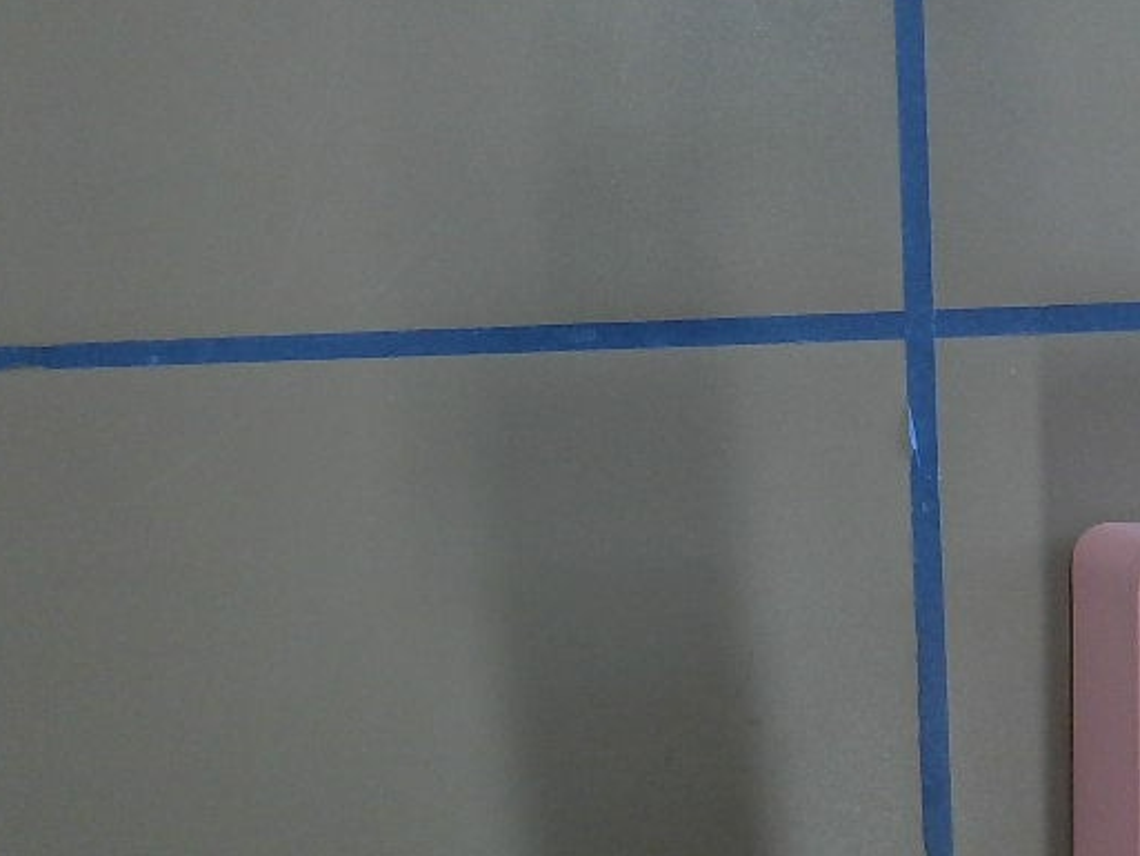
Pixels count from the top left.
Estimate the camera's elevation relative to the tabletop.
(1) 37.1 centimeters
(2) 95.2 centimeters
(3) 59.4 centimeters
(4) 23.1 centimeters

1

